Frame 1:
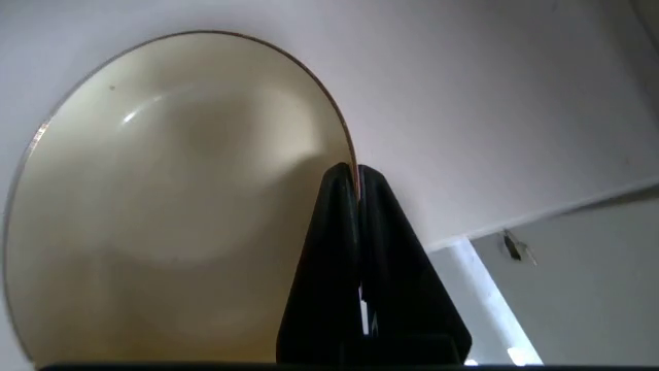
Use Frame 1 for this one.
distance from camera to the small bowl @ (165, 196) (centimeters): 15
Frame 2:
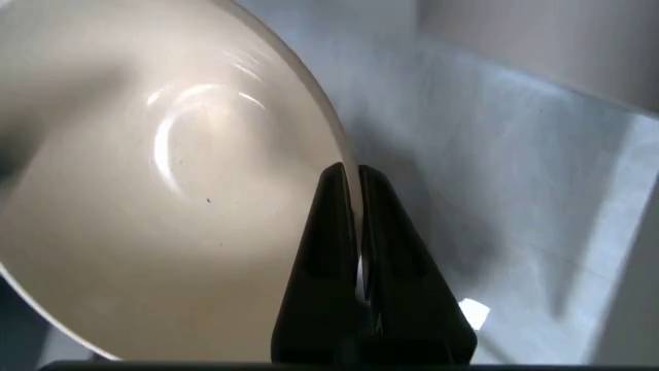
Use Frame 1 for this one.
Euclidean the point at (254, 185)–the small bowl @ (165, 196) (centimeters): 4
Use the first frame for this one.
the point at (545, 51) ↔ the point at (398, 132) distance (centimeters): 7
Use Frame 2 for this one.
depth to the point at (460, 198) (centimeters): 62
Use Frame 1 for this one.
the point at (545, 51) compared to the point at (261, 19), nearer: point at (545, 51)
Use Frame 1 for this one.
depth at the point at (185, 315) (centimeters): 14
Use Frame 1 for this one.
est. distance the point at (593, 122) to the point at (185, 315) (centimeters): 18
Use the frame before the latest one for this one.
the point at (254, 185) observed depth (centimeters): 15
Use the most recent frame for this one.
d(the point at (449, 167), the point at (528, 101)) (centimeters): 17
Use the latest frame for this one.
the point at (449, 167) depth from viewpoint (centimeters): 62
